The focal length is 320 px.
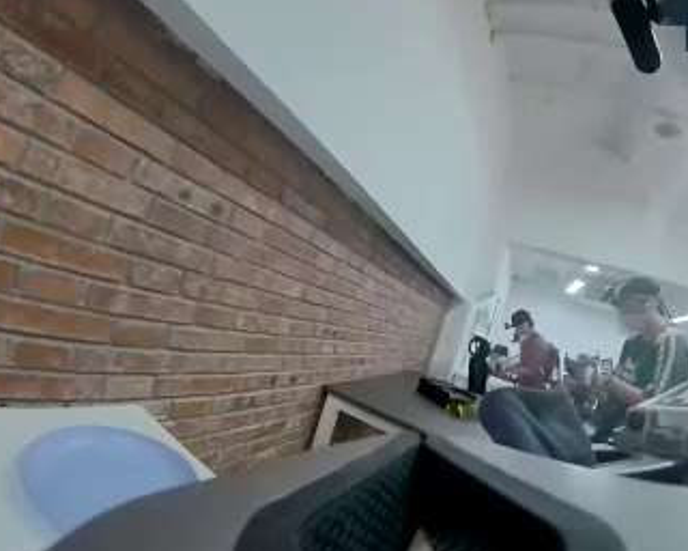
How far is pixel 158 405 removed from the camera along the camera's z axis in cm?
70.4

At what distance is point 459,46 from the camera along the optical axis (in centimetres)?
123.2

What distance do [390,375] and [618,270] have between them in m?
2.386

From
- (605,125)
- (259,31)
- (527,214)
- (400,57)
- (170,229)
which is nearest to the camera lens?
(259,31)

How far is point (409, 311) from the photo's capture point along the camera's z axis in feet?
6.535

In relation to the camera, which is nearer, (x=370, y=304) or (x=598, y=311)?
(x=370, y=304)

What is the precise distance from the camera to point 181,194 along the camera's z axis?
2.141 ft

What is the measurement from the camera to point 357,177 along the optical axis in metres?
0.912

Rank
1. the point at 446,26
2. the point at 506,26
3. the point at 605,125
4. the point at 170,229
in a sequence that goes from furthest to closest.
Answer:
the point at 605,125 → the point at 506,26 → the point at 446,26 → the point at 170,229

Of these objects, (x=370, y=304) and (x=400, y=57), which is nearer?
(x=400, y=57)

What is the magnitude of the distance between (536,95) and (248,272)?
103.50 inches

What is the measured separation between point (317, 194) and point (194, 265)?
439 millimetres

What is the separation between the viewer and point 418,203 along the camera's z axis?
130.9 centimetres

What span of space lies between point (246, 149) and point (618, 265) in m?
3.149

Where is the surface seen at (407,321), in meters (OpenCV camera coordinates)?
(0.396, 0.296, 2.023)

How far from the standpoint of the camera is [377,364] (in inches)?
69.91

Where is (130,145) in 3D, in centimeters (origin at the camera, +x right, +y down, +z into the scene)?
(-39.0, -22.9, 53.7)

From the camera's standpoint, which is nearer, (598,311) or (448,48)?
(448,48)

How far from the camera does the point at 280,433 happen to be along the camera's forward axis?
1.139m

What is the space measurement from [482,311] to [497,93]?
2060mm

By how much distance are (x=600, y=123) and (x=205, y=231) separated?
9.706 ft

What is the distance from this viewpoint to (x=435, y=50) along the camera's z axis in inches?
41.92

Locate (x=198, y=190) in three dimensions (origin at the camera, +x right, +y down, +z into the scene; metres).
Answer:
(-0.312, -0.178, 0.682)
